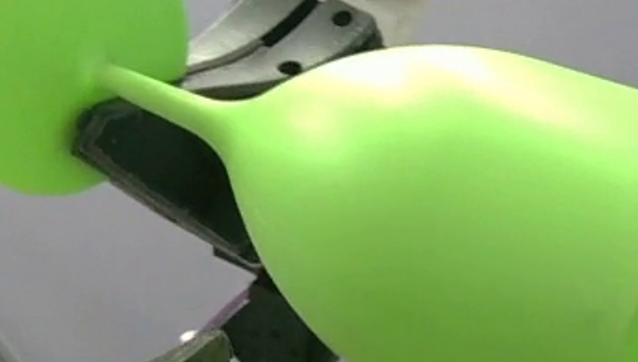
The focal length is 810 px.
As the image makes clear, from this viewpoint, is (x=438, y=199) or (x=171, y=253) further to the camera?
(x=171, y=253)

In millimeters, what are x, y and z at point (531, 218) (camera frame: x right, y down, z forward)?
(35, 6, 129)

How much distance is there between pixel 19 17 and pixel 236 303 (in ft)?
0.830

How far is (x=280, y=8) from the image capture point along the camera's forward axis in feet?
1.021

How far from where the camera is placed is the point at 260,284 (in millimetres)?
414

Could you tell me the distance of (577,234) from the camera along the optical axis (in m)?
0.125

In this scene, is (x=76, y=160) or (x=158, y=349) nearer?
(x=76, y=160)

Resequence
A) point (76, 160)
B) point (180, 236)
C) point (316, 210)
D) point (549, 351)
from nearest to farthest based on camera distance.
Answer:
point (549, 351) → point (316, 210) → point (76, 160) → point (180, 236)

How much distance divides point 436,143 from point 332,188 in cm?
2.3

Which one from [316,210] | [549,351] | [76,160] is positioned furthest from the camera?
[76,160]

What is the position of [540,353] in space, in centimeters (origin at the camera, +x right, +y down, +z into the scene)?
(3.6, 2.8, 12.7)

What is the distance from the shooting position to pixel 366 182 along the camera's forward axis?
0.150 metres

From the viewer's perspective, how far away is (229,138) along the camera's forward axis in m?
0.190

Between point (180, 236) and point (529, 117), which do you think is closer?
point (529, 117)

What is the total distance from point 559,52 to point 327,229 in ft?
2.278

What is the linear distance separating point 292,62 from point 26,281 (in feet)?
2.342

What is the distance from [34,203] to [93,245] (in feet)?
0.231

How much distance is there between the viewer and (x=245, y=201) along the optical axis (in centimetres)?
18.1

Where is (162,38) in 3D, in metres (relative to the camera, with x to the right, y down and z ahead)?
(-0.043, -0.040, 0.250)

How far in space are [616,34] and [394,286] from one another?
716mm

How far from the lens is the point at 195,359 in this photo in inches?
5.44

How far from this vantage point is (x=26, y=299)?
929 millimetres

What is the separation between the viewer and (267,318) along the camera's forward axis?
42.1 cm
